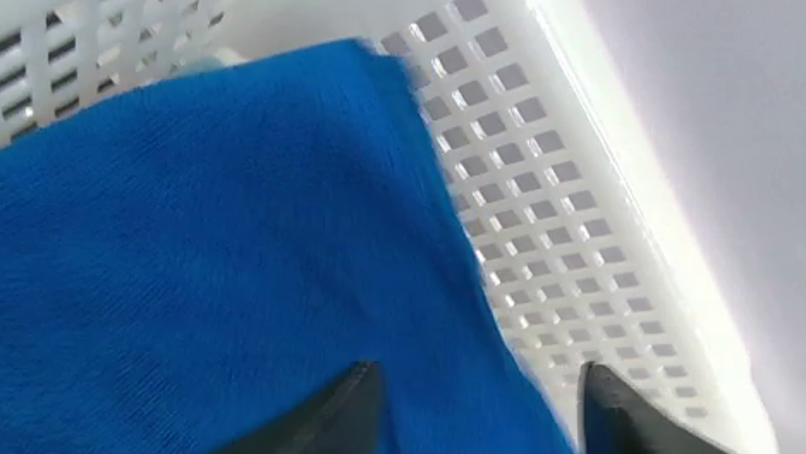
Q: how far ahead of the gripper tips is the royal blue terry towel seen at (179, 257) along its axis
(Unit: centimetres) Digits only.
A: 2.7
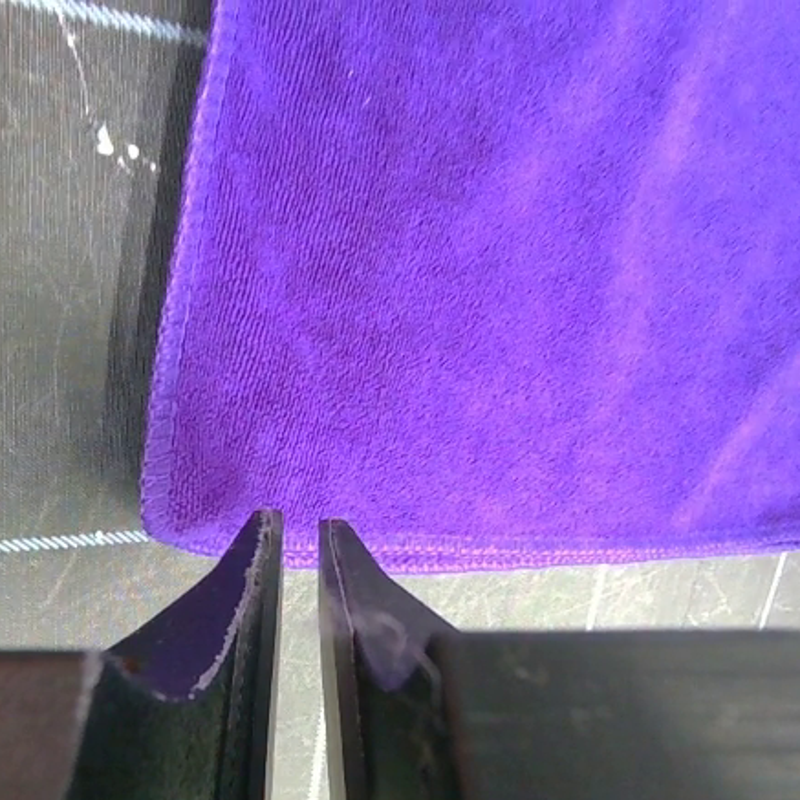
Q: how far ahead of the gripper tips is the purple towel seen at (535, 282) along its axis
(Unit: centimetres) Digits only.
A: 7.1
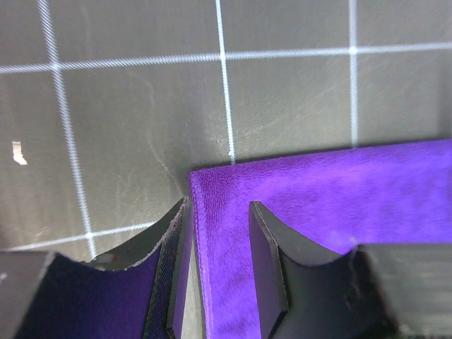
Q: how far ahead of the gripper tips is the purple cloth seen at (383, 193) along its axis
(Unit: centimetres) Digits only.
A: 5.7
